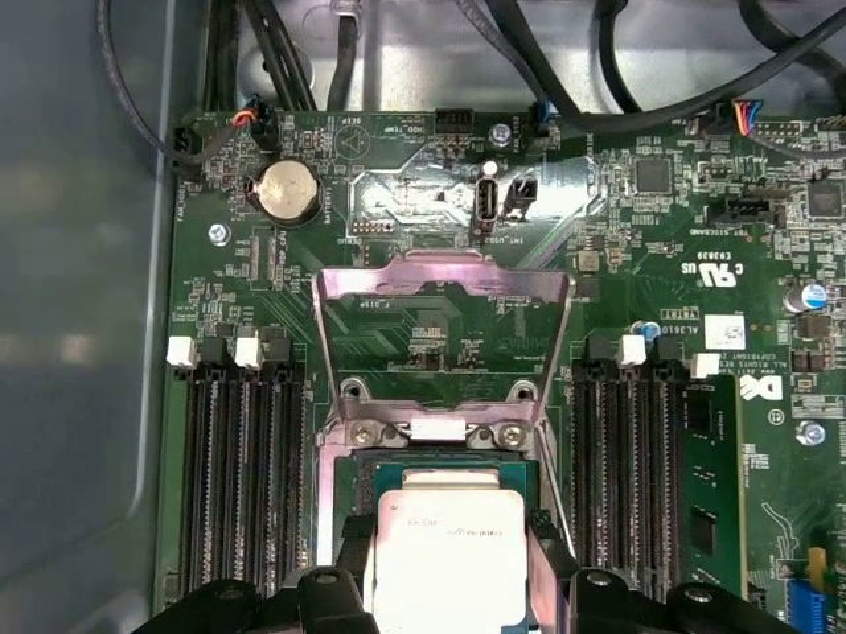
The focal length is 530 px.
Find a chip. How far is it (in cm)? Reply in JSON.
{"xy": [651, 171], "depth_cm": 17.7}
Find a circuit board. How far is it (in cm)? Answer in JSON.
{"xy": [682, 227], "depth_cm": 17.5}
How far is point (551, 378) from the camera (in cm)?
17.1
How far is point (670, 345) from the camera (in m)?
0.154
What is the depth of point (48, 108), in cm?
12.2
